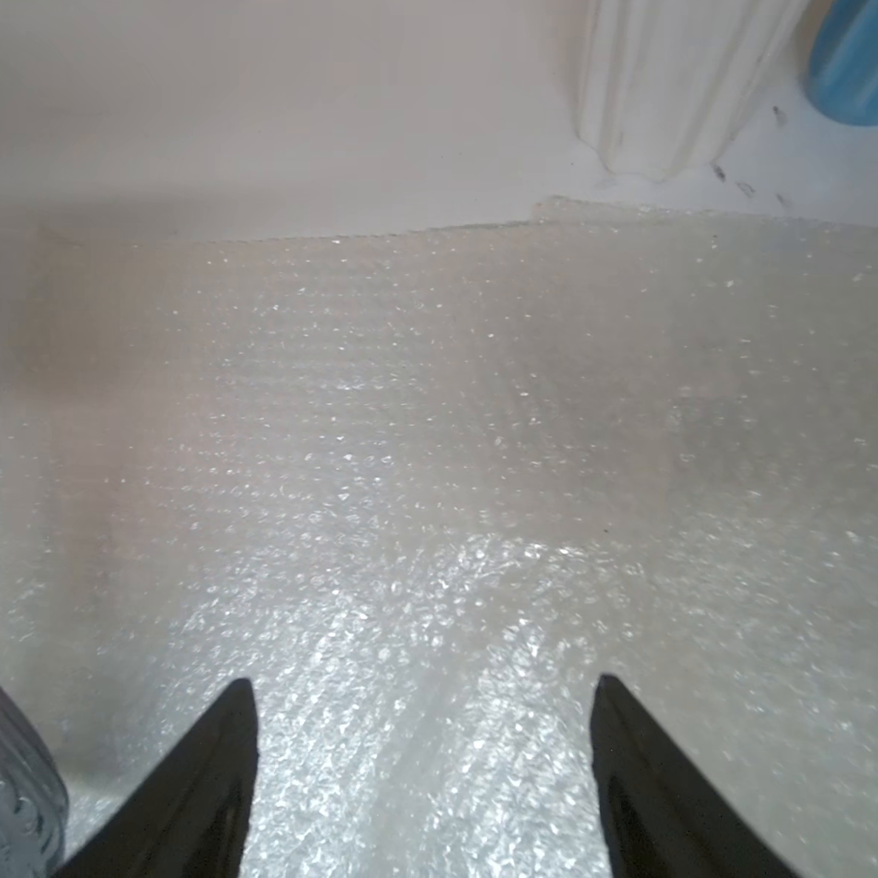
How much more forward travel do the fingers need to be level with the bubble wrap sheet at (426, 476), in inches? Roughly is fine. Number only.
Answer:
6
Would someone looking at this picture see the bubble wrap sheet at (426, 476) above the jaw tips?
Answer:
yes
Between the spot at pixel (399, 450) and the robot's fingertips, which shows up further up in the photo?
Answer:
the spot at pixel (399, 450)
